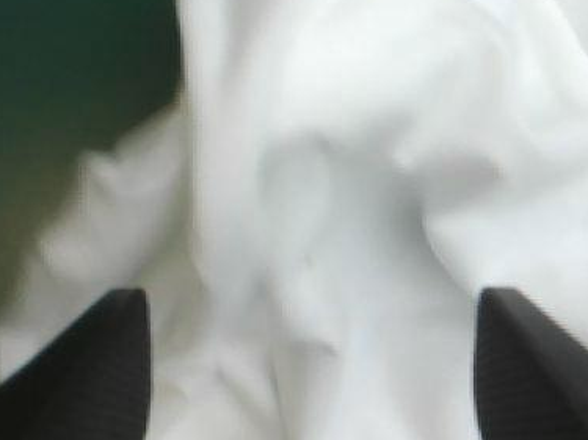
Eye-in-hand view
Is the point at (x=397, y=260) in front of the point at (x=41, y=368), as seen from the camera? No
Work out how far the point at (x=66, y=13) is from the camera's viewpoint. 243 millimetres
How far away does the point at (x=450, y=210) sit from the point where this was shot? 219 millimetres
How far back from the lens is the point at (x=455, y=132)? 214 millimetres
